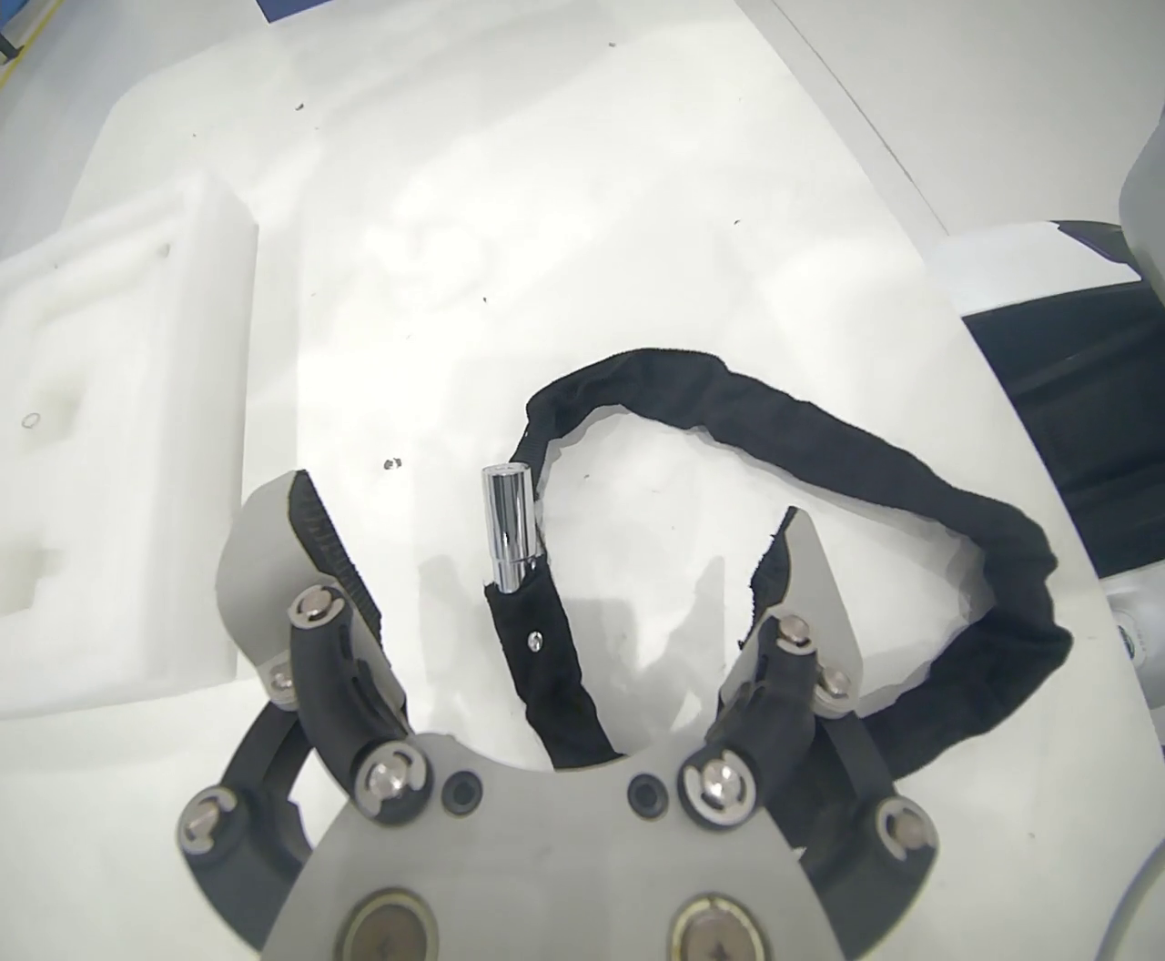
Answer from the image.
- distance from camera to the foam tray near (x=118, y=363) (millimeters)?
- 219mm.
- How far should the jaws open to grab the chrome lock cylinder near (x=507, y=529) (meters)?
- 0.020m.
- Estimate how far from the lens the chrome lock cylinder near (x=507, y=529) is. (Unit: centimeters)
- 16.4cm.
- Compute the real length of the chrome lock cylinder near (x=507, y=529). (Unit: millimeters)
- 46mm.
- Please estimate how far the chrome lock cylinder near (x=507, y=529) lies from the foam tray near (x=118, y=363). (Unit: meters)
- 0.239m.
